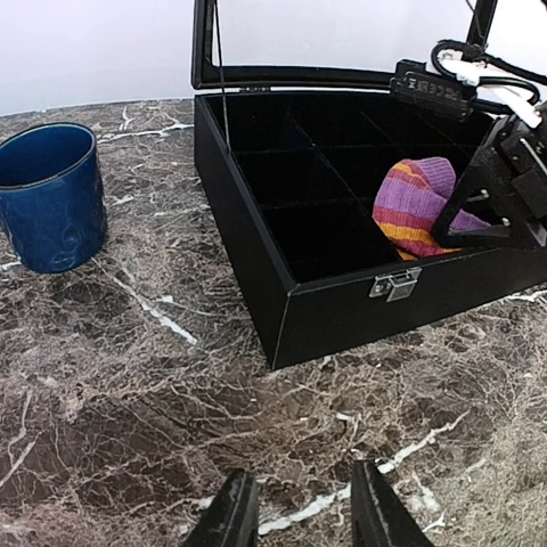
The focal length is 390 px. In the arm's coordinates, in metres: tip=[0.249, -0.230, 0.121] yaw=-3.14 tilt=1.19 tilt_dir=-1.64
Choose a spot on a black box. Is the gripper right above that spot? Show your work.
Black box: pixel (326, 285)
Where the gripper would land: (265, 528)
Offset right in the picture ≈ 0.019 m
Offset up in the picture ≈ 0.105 m
Picture right, in the arm's axes = (cos(yaw), sin(yaw)) = (cos(-3.14), sin(-3.14)) = (-1.000, -0.002)
Picture up, in the arm's axes = (-sin(yaw), cos(yaw)) = (0.002, -1.000)
Move = offset right × picture right + offset up × picture up = 0.019 × (-1.000, -0.002) + 0.105 × (0.002, -1.000) = (-0.019, -0.105) m
Target = tip + move = (0.249, -0.230) + (-0.019, -0.105) = (0.230, -0.335) m
Distance to move = √((-0.019)² + (-0.105)²) = 0.107 m
Lined up (within 0.02 m)? 0.107 ≥ 0.02, so no
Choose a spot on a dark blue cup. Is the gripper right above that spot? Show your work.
Dark blue cup: pixel (35, 171)
Where the gripper would land: (265, 528)
Offset right in the picture ≈ -0.205 m
Offset up in the picture ≈ 0.215 m
Picture right, in the arm's axes = (cos(yaw), sin(yaw)) = (cos(-3.14), sin(-3.14)) = (-1.000, -0.002)
Picture up, in the arm's axes = (-sin(yaw), cos(yaw)) = (0.002, -1.000)
Move = offset right × picture right + offset up × picture up = -0.205 × (-1.000, -0.002) + 0.215 × (0.002, -1.000) = (0.205, -0.215) m
Target = tip + move = (0.249, -0.230) + (0.205, -0.215) = (0.454, -0.445) m
Distance to move = √(0.205² + (-0.215)²) = 0.297 m
Lined up (within 0.02 m)? 0.297 ≥ 0.02, so no
